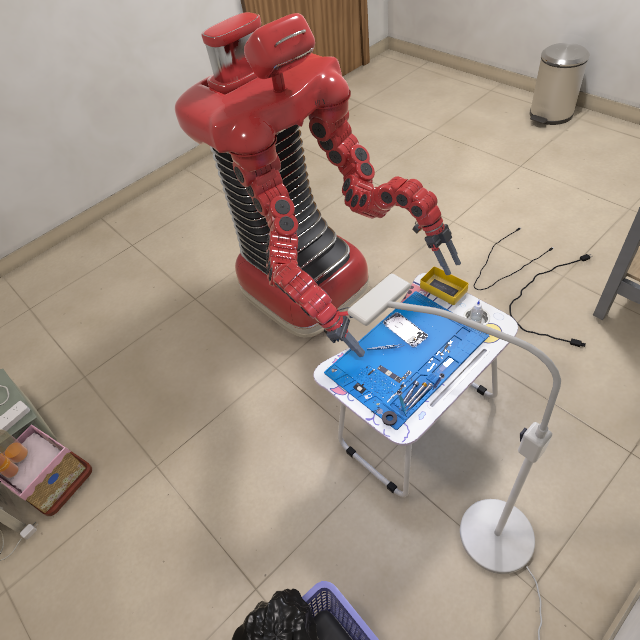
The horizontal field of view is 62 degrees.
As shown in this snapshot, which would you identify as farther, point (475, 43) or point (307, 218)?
point (475, 43)

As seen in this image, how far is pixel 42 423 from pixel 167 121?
6.097 feet

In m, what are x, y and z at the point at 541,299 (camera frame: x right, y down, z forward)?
(0.964, -0.089, 2.293)

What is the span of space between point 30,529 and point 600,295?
2.421m

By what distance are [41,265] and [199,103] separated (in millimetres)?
1646

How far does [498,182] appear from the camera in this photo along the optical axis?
2.839 m

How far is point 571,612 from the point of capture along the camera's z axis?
1538 mm

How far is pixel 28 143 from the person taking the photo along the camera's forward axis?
2580mm

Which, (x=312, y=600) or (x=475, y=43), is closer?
(x=312, y=600)

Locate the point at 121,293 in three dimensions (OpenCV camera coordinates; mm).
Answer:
(-987, -132, 2621)

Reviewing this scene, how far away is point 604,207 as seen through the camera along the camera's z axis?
2.619 meters

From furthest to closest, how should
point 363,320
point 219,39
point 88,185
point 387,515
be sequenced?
point 88,185 > point 387,515 > point 219,39 > point 363,320

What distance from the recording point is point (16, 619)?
1700mm

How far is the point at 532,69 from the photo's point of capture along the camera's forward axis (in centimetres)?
329.8

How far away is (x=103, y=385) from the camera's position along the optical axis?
89.21 inches

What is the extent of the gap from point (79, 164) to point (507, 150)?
236.7 centimetres

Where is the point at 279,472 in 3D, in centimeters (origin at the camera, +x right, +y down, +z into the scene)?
(-14.8, 55.6, 191.9)

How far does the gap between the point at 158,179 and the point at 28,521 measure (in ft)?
6.651

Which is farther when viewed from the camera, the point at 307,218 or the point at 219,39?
the point at 307,218

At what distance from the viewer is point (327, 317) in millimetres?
1493

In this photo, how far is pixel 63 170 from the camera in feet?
9.069

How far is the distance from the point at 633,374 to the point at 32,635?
2273mm

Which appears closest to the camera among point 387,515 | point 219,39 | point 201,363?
point 219,39
